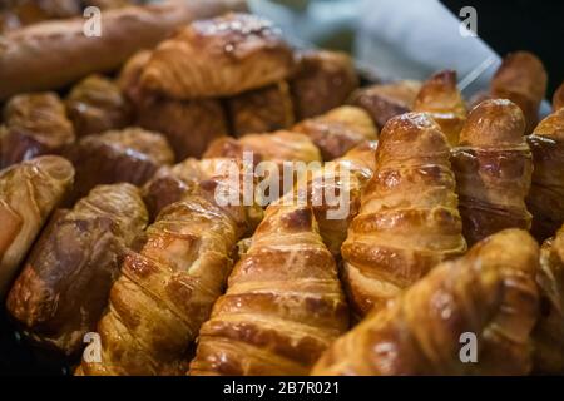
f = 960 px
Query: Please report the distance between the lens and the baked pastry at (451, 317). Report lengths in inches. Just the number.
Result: 14.1
